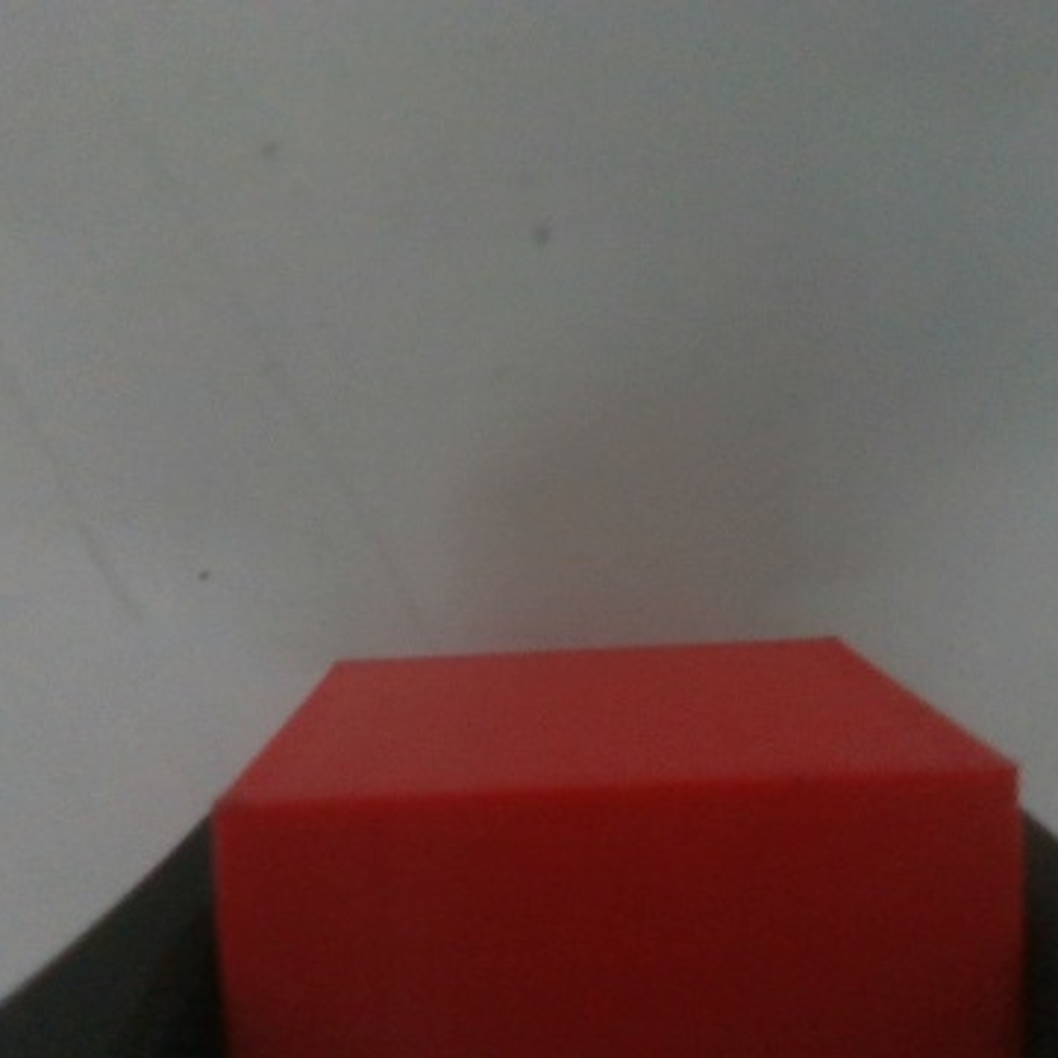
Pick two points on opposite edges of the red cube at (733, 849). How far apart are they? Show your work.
True size ≈ 5.7 cm
Edge pixels: (216, 849), (1021, 849)
Size in the image = 1021 − 216 = 805 px
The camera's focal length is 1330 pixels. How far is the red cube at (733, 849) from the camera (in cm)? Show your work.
Depth = focal length × true size ÷ size in the image = 1330 × 5.7 ÷ 805 = 9.4 cm
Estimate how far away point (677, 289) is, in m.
0.140
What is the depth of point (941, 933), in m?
0.094
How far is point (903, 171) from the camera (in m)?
0.142
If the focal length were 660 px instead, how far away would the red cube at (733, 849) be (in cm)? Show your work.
Depth = focal length × true size ÷ size in the image = 660 × 5.7 ÷ 805 = 4.7 cm
